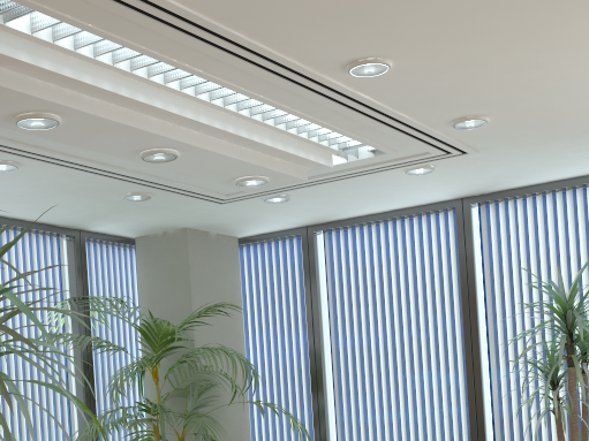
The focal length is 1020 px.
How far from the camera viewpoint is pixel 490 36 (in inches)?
198

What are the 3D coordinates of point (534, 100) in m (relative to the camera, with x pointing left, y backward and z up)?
(-1.38, -6.12, 0.67)

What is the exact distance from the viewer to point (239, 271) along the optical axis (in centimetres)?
974

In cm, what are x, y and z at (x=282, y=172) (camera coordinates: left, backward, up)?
(7, -661, 30)

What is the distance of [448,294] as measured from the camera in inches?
345

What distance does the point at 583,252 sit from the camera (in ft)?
27.0

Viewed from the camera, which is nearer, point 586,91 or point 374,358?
point 586,91

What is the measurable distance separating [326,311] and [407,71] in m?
4.30

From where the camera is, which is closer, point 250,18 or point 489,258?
point 250,18

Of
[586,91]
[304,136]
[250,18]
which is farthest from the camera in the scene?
[304,136]

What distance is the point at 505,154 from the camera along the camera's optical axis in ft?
24.1

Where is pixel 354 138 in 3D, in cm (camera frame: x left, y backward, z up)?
(-37, -661, 50)

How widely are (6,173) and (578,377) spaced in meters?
4.09

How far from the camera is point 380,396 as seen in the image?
9042 millimetres

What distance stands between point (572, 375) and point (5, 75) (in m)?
4.50

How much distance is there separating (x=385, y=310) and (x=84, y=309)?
8.72ft

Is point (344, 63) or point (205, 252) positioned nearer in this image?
point (344, 63)

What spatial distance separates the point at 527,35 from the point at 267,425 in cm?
552

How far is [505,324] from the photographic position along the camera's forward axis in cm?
853

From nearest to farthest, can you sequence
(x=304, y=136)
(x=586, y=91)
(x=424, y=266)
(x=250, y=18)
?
(x=250, y=18)
(x=586, y=91)
(x=304, y=136)
(x=424, y=266)

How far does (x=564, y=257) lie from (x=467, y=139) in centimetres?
194

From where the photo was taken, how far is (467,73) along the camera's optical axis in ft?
18.2

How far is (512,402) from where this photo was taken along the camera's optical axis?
27.5 feet
